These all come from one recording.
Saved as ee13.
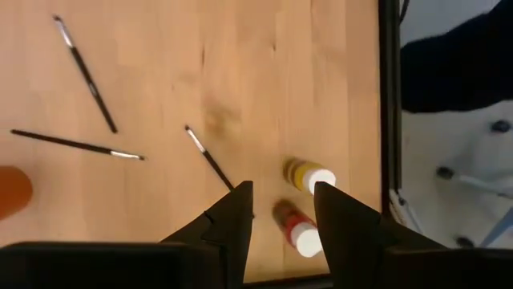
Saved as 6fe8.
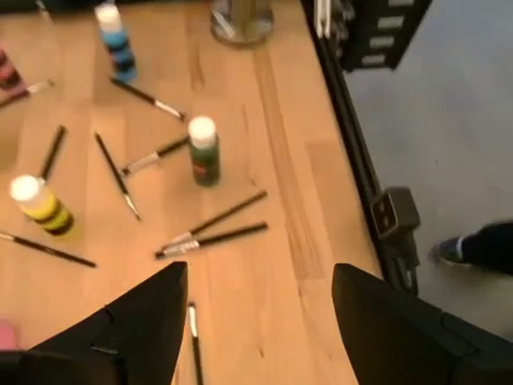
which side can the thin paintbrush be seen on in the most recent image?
left
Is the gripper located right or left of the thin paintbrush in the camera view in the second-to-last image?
right
